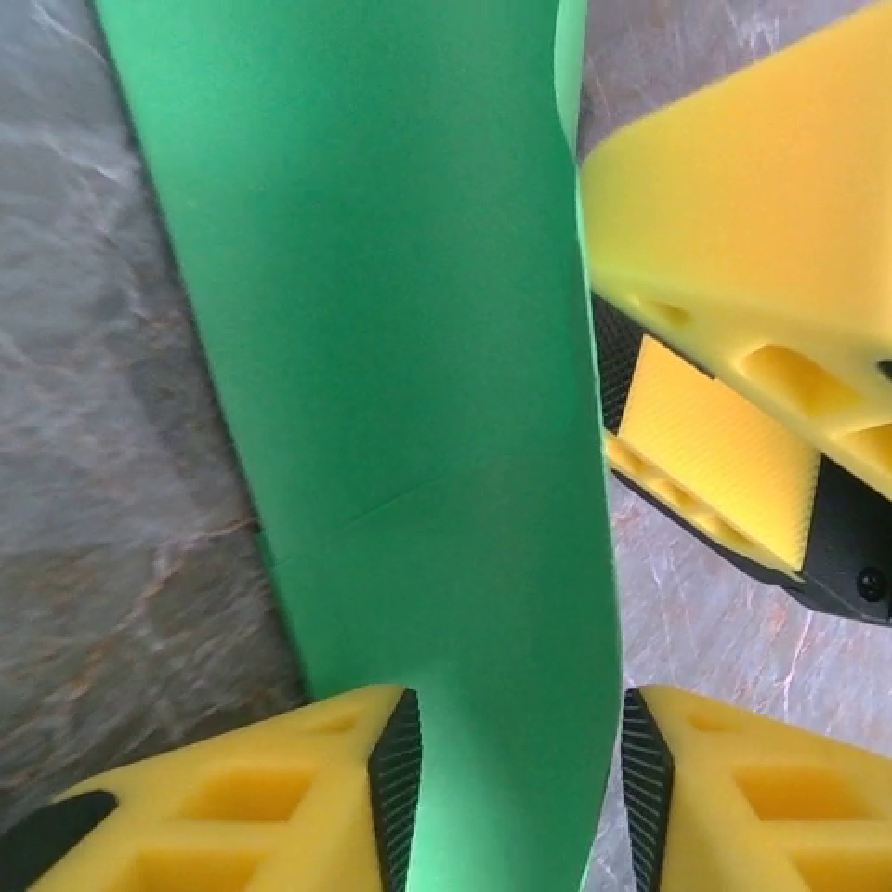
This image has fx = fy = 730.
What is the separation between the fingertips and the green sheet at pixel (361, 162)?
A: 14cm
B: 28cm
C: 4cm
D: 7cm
D

